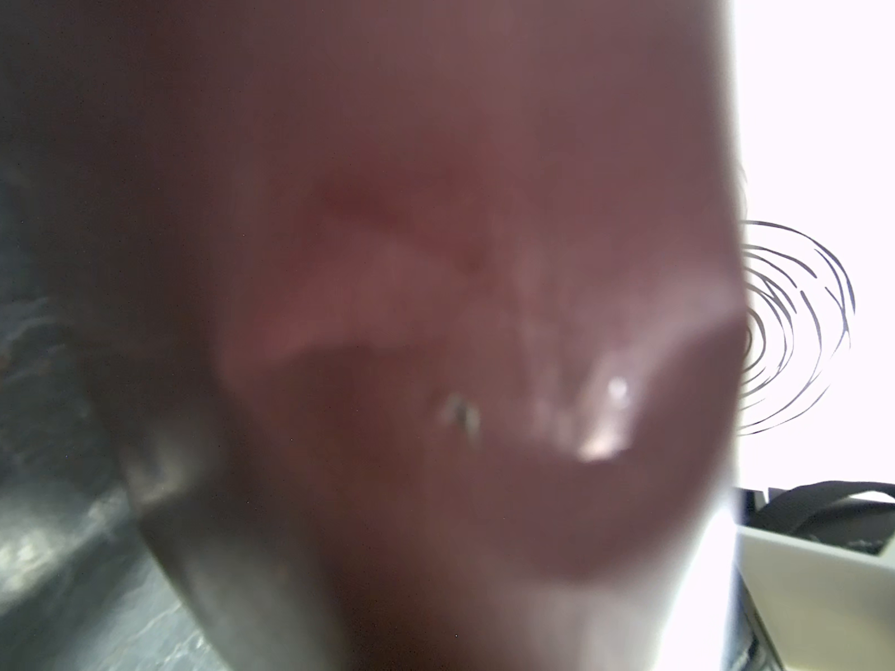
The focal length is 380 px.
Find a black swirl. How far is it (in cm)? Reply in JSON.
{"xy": [800, 287], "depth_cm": 51.2}
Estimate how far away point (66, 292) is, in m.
0.068
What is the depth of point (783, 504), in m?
0.192
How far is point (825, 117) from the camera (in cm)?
45.5
